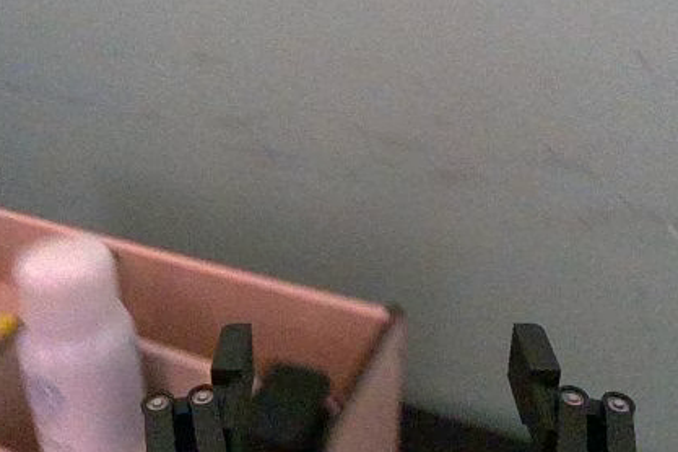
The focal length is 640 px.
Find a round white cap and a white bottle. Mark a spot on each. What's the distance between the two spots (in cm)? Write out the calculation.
Round white cap: at (65, 275), depth ≈ 23.5 cm
White bottle: at (75, 348), depth ≈ 24.2 cm
Offset across the image ≈ 2.9 cm
Depth offset = 24.2 - 23.5 = 0.7 cm
Straight-line distance = √(offset across the image² + depth offset²) = √(2.9² + 0.7²) = 3.0 cm
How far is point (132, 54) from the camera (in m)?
0.422
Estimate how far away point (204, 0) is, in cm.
38.7
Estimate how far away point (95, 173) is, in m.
0.475
